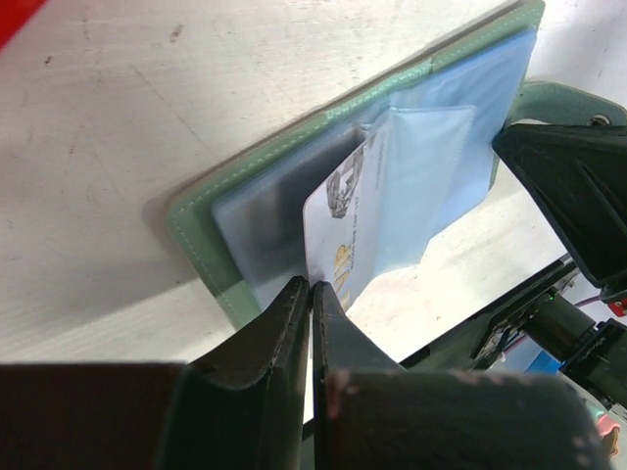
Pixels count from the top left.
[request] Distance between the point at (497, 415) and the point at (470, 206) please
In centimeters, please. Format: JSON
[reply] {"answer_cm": 21.3}
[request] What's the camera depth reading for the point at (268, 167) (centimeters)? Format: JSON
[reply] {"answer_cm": 13.2}
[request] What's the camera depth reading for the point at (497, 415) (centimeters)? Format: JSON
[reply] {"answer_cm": 3.0}
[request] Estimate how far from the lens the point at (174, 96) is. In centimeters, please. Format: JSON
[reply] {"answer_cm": 10.4}
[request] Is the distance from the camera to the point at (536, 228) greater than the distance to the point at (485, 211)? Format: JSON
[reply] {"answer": true}
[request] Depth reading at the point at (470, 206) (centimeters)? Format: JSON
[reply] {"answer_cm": 22.8}
